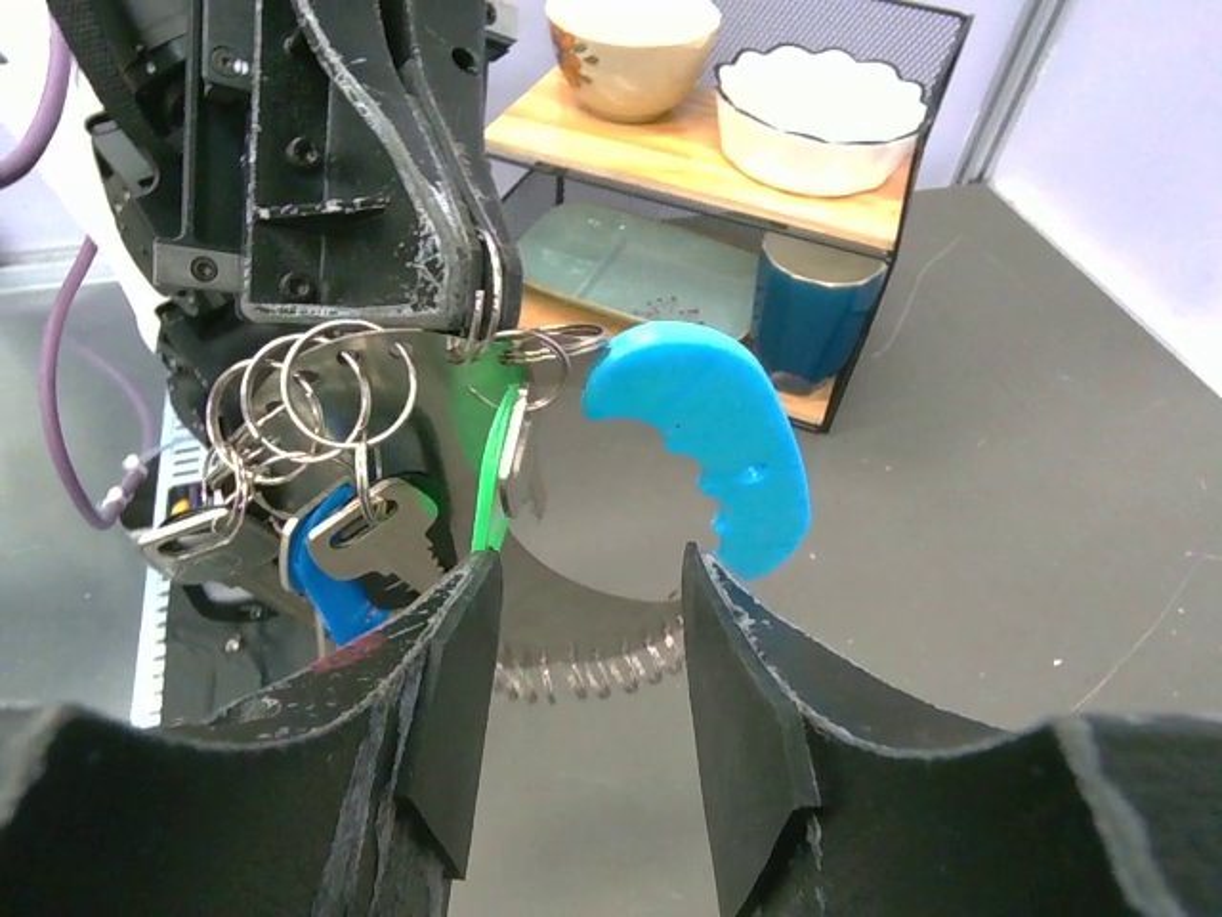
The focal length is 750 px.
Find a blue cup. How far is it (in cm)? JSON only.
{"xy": [816, 291], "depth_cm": 48.8}
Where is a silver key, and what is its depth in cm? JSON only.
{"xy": [350, 549], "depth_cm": 14.2}
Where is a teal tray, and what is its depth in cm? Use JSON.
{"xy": [621, 266], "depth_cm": 65.2}
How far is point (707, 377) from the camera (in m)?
0.144
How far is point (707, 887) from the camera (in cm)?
37.0
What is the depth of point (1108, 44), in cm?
70.1
